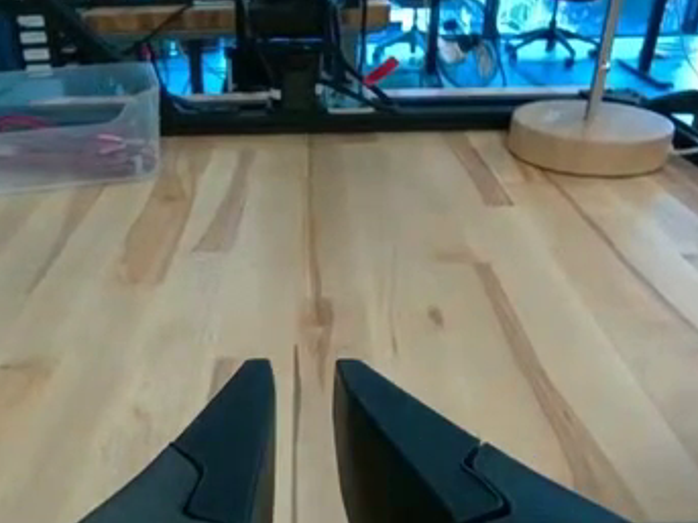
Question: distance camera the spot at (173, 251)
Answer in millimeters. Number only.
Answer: 479

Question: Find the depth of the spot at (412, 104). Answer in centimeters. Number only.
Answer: 78

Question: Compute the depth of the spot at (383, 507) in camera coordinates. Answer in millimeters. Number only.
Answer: 79

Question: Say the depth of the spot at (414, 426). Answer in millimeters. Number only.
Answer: 81

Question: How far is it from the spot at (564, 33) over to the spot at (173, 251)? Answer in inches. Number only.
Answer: 159

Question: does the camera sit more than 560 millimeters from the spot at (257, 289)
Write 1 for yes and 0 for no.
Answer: 0

